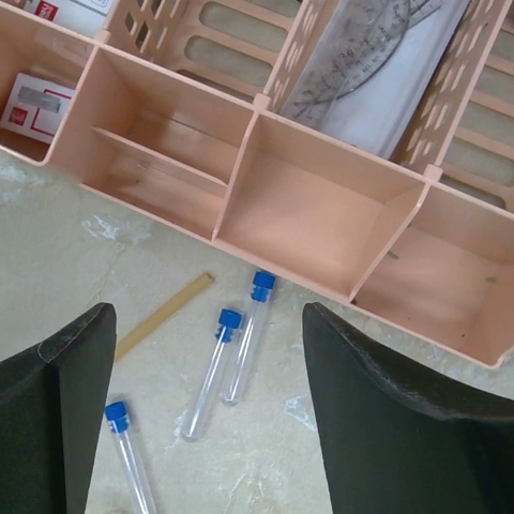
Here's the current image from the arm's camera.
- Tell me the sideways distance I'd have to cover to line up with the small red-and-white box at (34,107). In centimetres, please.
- 10.9 cm left.
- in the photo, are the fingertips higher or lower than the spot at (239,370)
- Higher.
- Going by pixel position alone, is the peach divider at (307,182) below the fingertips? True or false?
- False.
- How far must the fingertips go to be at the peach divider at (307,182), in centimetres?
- 13.9 cm.
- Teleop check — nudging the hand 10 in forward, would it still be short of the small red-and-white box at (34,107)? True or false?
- False.
